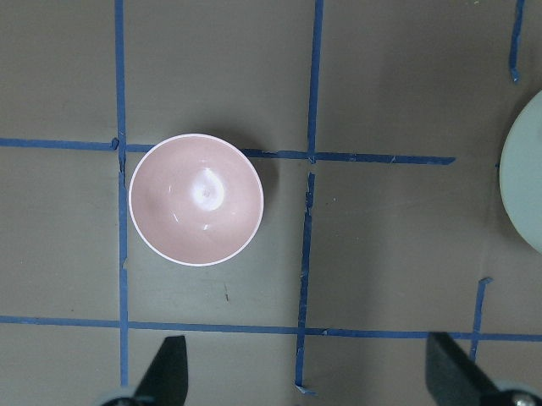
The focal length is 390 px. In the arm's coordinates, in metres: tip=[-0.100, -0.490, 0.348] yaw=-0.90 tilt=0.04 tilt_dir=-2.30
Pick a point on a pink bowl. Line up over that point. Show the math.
Pink bowl: pixel (196, 194)
Going straight down, the gripper lands at: (281, 209)
Error right in the image: about -0.106 m
Error up in the image: about 0.022 m
Image right, in the arm's axes = (cos(yaw), sin(yaw)) = (cos(-0.90), sin(-0.90)) = (0.622, -0.783)
Image up, in the arm's axes = (-sin(yaw), cos(yaw)) = (0.783, 0.622)
Move = error right * image right + error up * image up = -0.106 * (0.622, -0.783) + 0.022 * (0.783, 0.622) = (-0.049, 0.097) m
New position = tip + move = (-0.100, -0.490) + (-0.049, 0.097) = (-0.149, -0.393) m
Length of the move = sqrt((-0.049)^2 + 0.097^2) = 0.109 m
Lined up before moving (within 0.02 m)? 0.109 >= 0.02, so no
